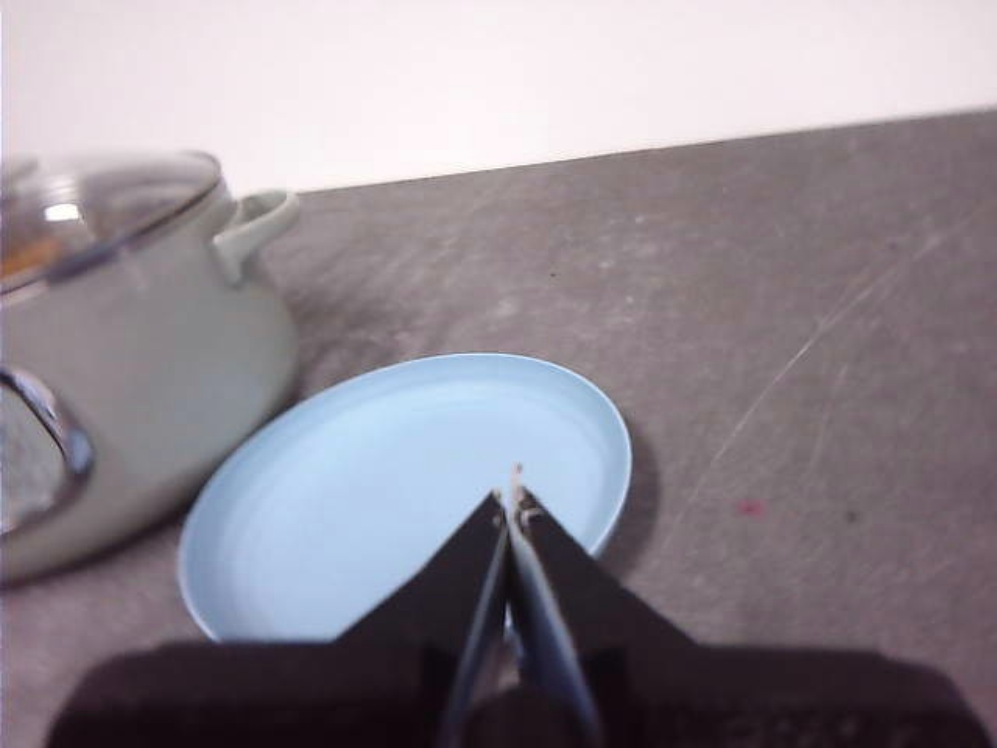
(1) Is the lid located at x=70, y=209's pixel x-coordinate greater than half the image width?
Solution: no
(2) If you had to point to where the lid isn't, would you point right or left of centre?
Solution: right
